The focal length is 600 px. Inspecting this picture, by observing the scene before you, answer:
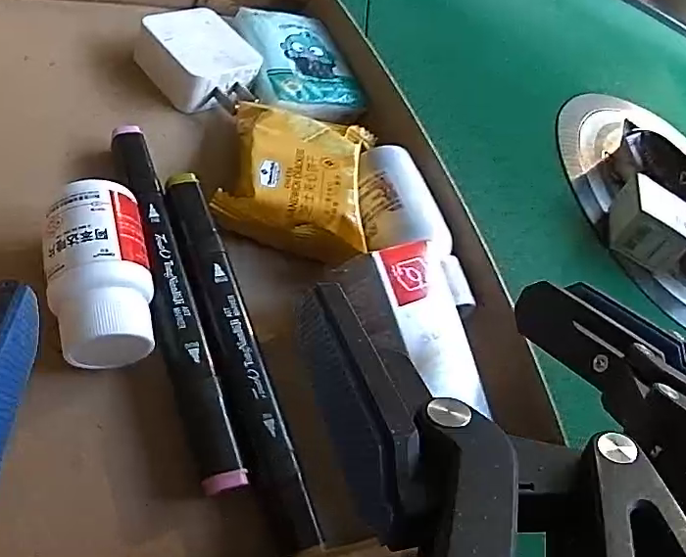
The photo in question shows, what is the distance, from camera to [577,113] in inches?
17.08

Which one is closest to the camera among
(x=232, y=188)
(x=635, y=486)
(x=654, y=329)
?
(x=635, y=486)

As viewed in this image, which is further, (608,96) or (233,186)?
(608,96)

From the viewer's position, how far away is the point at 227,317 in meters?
0.202

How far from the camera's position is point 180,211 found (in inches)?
8.53

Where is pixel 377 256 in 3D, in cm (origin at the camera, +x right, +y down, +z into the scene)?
(1.2, -0.7, 21.1)

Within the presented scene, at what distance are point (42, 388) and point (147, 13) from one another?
0.220 meters

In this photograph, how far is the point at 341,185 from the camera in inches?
9.42

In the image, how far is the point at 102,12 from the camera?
28.1 centimetres

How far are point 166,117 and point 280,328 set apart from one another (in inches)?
4.46

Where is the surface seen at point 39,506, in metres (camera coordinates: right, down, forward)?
(-0.086, 0.074, 0.160)

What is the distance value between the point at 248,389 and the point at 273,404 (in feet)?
0.033

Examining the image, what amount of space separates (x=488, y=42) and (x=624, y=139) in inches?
5.58

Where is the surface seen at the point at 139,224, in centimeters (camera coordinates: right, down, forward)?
(-6.8, -1.7, 19.3)

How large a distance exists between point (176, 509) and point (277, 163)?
136 millimetres

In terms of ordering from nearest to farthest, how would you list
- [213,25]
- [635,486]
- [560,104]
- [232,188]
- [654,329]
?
1. [635,486]
2. [654,329]
3. [232,188]
4. [213,25]
5. [560,104]

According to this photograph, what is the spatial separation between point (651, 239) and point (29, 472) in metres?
0.341

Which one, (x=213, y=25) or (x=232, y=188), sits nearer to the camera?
(x=232, y=188)

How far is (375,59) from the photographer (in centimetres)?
30.5

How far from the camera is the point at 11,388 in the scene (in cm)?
9.1

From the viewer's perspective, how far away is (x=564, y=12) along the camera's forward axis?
1.838 feet

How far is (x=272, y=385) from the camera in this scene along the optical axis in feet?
0.701

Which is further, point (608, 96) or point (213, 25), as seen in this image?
point (608, 96)
